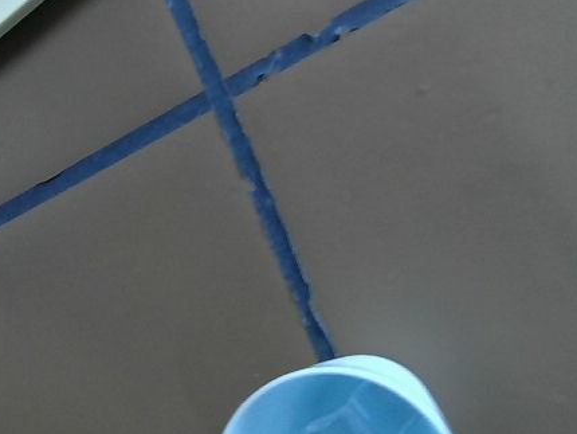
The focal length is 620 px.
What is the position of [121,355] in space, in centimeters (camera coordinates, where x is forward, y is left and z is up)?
(28.9, 8.0, -6.6)

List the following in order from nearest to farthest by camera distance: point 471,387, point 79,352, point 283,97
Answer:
point 471,387, point 283,97, point 79,352

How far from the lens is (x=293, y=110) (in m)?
0.273

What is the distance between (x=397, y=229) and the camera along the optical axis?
0.261m

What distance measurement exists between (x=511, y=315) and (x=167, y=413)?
156 mm

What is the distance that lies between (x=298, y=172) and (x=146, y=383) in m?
0.121

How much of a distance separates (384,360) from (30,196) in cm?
18.9

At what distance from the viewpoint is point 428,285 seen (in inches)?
10.12

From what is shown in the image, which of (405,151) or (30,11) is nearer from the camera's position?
(405,151)

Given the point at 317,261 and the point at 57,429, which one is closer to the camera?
the point at 317,261

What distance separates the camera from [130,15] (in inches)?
11.53

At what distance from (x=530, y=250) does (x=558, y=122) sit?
0.050 metres

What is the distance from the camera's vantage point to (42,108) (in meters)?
0.303

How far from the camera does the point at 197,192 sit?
11.11 inches

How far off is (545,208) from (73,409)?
0.231m

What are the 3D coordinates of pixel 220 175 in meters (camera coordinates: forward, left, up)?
(0.280, 0.031, 0.019)

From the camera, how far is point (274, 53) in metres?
0.275

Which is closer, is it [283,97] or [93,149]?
[283,97]

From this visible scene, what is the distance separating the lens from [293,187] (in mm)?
272

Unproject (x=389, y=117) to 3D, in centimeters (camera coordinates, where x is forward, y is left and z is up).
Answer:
(26.3, -4.2, 4.1)

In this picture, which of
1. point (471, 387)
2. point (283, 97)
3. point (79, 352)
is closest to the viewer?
point (471, 387)

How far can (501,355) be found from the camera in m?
0.250

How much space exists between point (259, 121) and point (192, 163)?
0.037 metres
